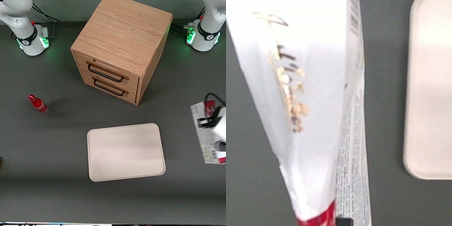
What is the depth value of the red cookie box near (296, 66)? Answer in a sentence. The red cookie box near (296, 66) sits about 0.093 meters away.
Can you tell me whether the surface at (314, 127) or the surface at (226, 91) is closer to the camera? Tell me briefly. Going with the surface at (314, 127).
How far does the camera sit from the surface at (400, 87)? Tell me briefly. Looks like 0.501 meters.
